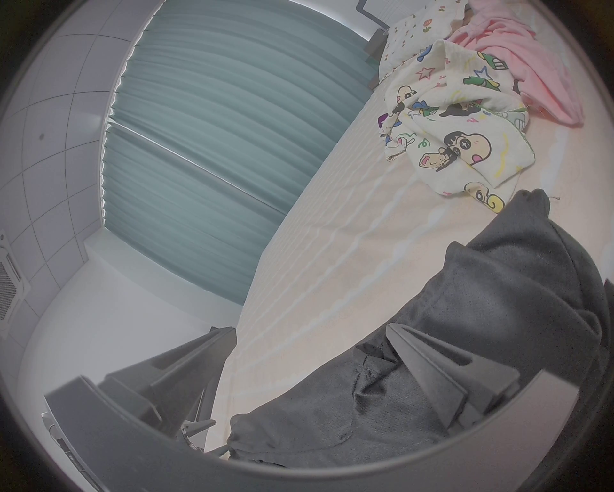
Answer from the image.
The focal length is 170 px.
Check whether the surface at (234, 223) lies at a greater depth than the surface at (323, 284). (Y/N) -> Y
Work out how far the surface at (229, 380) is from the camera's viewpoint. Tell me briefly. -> The estimated depth of the surface at (229, 380) from the camera is 49.9 cm.
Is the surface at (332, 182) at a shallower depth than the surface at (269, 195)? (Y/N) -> Y
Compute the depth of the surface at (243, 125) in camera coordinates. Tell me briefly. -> The surface at (243, 125) is at a depth of 116.2 cm.
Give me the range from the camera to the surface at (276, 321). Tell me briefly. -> Measured from the camera, the surface at (276, 321) is 39.3 cm away.
